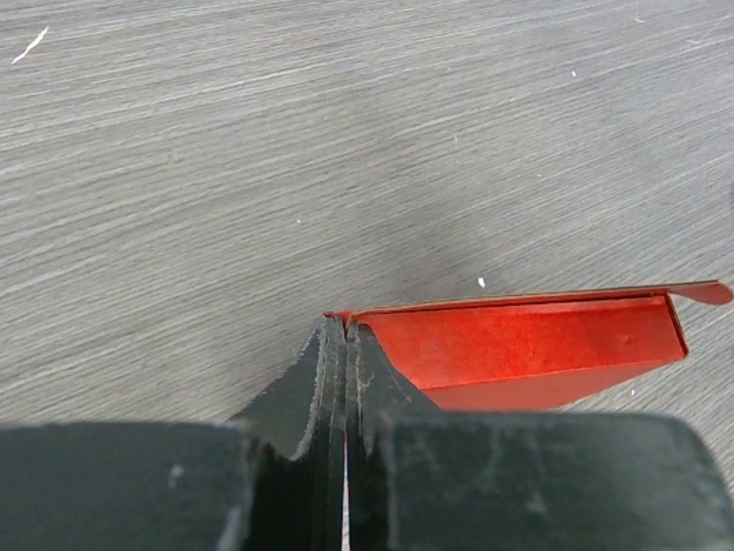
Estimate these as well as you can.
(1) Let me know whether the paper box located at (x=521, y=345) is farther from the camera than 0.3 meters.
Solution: no
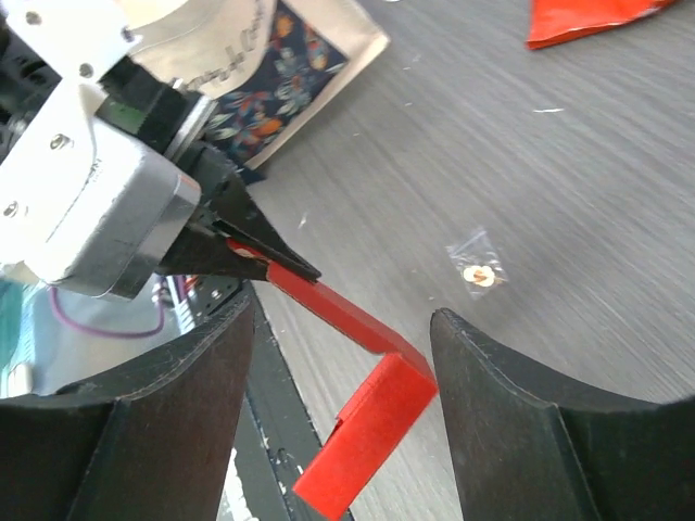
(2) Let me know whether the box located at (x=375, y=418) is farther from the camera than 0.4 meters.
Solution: no
